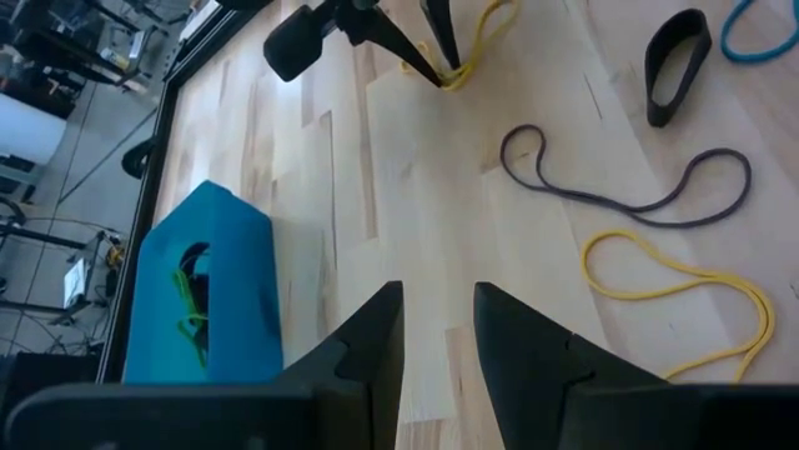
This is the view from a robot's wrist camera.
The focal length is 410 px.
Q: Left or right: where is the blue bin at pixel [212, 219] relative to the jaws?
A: left
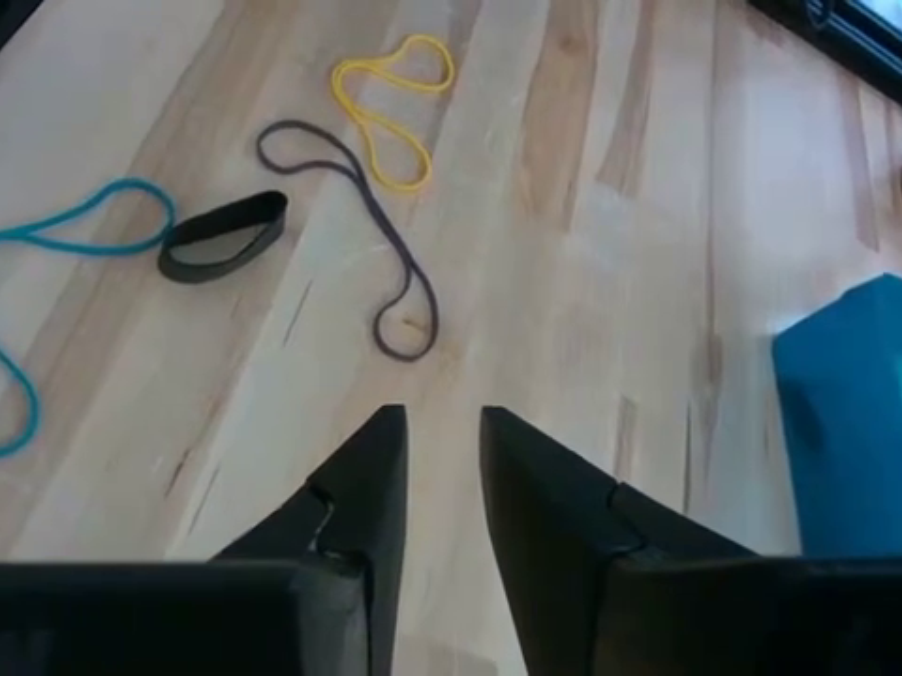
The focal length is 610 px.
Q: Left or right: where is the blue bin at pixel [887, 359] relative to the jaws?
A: right
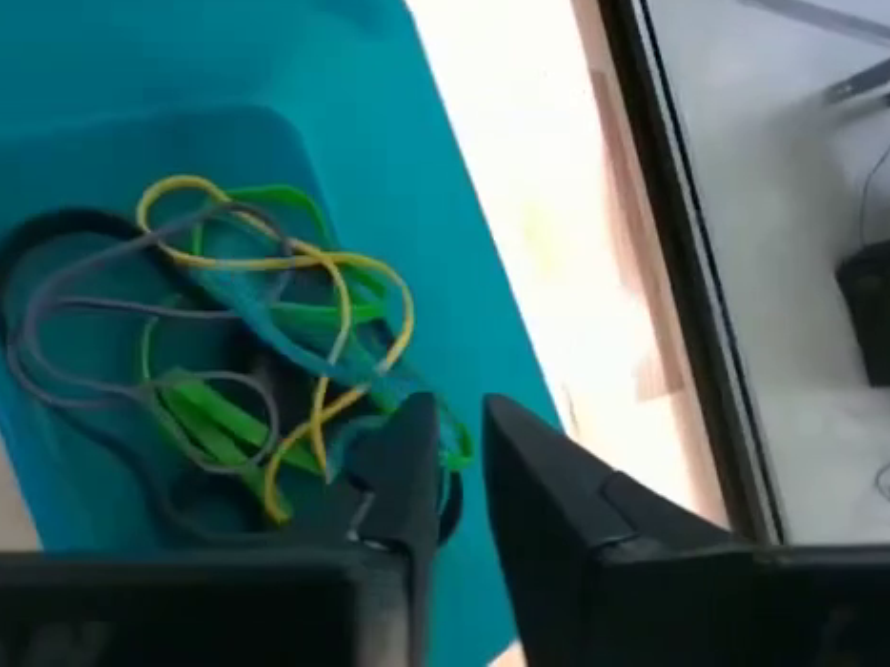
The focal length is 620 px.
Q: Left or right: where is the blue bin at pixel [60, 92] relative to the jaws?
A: left
